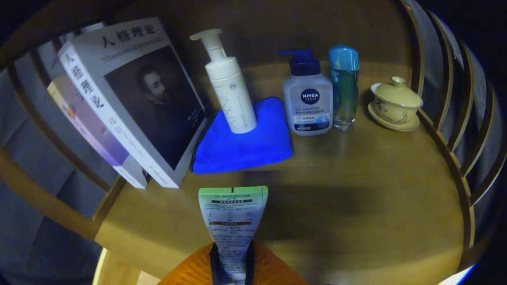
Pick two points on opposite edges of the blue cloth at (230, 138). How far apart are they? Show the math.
Real span ~ 12.8 cm
Edges: (198, 145), (288, 126)
Span in the image = sqrt((288 - 198)**2 + (145 - 126)**2) = 92 px
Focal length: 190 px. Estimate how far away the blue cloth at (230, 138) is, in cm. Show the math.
Depth = focal length * real span / span in the image = 190 * 12.8 / 92 = 26.4 cm
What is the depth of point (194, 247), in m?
0.186
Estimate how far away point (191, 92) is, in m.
0.276
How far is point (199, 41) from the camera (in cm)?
23.6
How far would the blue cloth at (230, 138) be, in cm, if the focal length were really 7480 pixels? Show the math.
Depth = focal length * real span / span in the image = 7480 * 12.8 / 92 = 1040.7 cm
